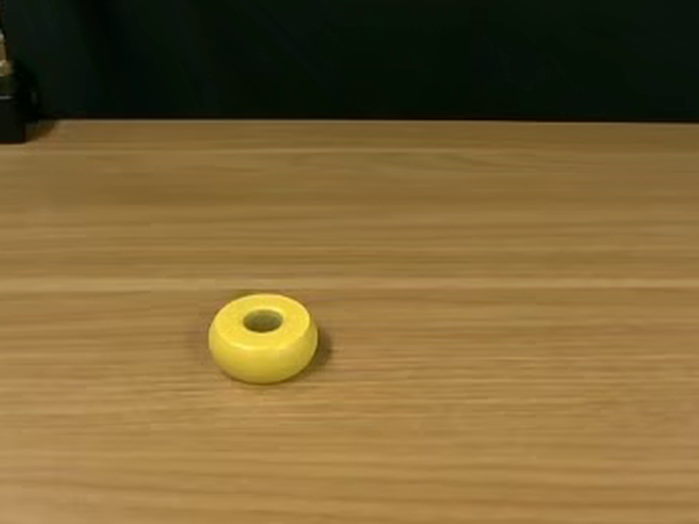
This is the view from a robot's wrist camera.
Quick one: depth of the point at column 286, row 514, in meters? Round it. 0.28
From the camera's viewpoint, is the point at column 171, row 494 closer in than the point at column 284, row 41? Yes
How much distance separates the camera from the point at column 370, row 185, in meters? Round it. 0.52
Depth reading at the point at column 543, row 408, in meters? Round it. 0.34
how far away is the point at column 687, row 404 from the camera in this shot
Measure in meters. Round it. 0.34
